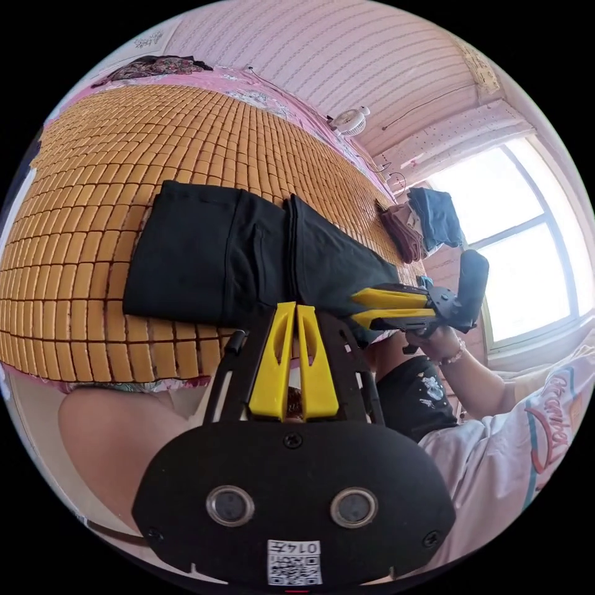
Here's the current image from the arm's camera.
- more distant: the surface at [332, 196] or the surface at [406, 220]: The surface at [406, 220]
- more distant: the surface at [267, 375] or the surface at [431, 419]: The surface at [431, 419]
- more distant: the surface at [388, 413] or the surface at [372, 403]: The surface at [388, 413]
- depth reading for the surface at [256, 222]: 9.4 in
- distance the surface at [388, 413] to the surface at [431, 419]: 4.0 in
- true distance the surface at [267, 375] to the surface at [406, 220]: 32.8 in
